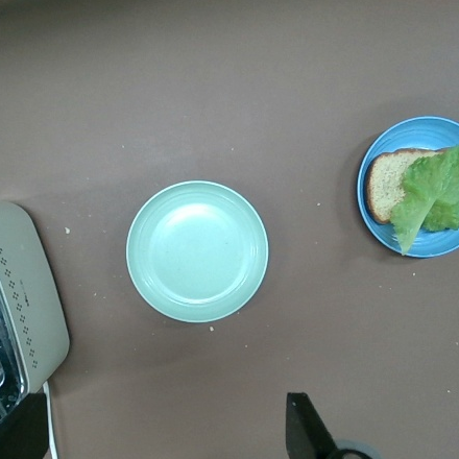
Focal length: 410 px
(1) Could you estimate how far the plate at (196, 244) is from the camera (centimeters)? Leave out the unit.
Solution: 58.3
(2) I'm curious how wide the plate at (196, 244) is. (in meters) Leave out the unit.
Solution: 0.198
